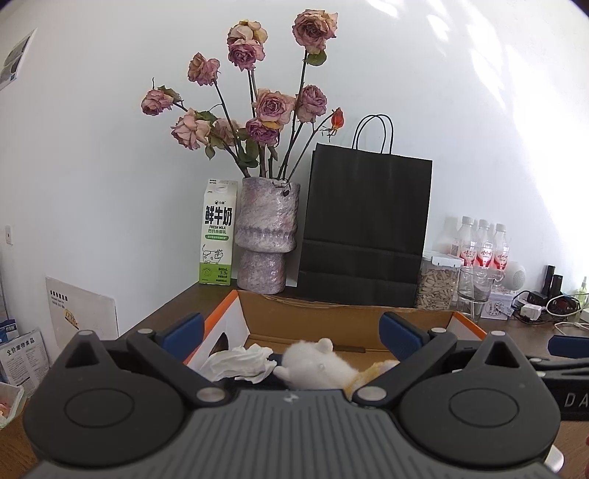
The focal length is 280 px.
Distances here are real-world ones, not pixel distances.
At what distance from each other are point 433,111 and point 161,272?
2.866ft

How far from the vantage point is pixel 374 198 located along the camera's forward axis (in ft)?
1.784

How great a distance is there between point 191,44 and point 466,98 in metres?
0.819

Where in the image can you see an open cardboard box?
(331, 321)

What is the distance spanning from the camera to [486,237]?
0.599 metres

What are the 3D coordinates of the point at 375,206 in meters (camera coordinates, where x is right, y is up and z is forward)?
(0.171, 0.082, 0.544)

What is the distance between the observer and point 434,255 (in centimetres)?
55.7

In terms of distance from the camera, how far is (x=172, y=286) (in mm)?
725

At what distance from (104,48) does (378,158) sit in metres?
1.042

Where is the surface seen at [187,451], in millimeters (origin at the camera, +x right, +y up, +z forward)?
(-20, -39, 38)

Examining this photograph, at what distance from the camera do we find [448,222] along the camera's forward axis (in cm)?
63.4

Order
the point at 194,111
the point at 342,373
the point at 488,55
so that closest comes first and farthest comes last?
1. the point at 342,373
2. the point at 194,111
3. the point at 488,55

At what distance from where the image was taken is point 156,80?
2.114 feet

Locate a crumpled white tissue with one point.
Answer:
(239,363)

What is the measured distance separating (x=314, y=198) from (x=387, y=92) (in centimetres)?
36.5

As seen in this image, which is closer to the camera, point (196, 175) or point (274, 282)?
point (274, 282)

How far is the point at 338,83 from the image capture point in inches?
24.01

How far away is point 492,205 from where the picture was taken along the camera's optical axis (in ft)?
2.009

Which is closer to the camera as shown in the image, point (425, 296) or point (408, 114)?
point (425, 296)
